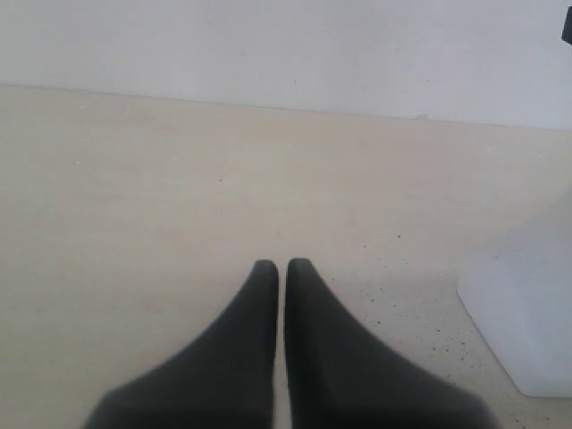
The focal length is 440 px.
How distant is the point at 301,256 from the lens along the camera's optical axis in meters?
0.408

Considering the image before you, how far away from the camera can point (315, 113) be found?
695 mm

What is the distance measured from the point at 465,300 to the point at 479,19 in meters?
0.446

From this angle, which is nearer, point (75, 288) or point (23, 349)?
point (23, 349)

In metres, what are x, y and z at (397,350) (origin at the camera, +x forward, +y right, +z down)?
(0.335, 0.086, 0.118)

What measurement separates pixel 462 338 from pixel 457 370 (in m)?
0.033

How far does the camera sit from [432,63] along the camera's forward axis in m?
0.672

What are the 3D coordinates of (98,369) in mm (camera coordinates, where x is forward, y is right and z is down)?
(293, -122, 115)

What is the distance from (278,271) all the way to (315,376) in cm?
4.5

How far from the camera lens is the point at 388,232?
0.457 m

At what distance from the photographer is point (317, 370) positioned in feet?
0.212

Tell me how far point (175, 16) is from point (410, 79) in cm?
35.7

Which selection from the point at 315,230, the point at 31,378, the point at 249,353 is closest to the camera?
the point at 249,353

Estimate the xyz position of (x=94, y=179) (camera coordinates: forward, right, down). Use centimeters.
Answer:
(46.8, -20.1, -1.6)

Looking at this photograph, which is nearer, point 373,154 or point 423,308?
point 423,308

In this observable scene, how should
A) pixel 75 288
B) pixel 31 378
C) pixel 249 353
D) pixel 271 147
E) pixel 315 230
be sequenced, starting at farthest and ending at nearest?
pixel 271 147, pixel 315 230, pixel 75 288, pixel 31 378, pixel 249 353

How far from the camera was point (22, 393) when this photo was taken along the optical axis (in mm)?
273

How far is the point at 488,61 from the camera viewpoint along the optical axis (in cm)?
67.8

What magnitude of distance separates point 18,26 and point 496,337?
0.655 meters

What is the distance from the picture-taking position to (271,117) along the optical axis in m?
0.659

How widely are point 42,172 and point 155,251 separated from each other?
176mm

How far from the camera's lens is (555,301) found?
0.975ft

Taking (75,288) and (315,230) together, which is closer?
(75,288)
